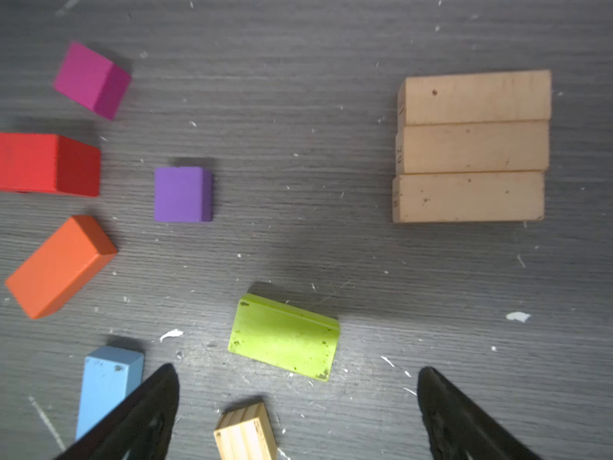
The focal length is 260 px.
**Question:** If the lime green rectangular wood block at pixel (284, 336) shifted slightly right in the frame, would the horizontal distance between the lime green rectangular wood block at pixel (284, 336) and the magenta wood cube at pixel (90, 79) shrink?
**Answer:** no

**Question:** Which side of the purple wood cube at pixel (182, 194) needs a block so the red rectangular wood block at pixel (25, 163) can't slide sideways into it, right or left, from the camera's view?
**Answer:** left

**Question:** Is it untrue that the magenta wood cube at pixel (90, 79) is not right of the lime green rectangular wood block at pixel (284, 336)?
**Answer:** no

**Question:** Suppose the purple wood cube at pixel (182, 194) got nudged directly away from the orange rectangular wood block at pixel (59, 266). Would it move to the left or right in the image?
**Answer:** right

